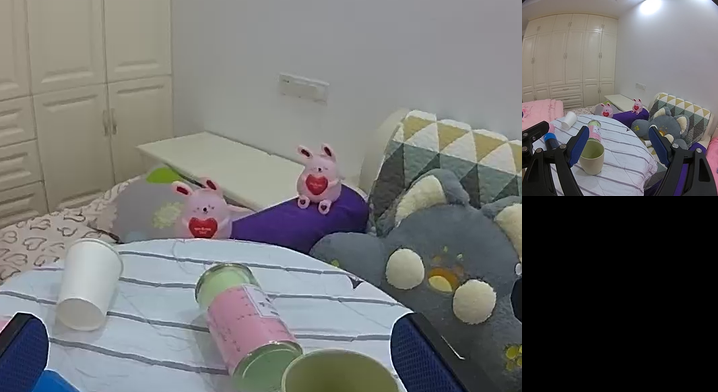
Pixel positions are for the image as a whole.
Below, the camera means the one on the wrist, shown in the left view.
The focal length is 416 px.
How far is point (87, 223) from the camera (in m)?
1.56
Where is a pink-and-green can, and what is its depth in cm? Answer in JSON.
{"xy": [247, 327], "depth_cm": 34.6}
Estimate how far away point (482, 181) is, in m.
0.85
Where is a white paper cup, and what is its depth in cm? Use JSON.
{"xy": [89, 282], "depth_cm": 41.7}
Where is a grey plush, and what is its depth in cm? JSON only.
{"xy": [448, 279], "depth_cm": 76.4}
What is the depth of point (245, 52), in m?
1.73
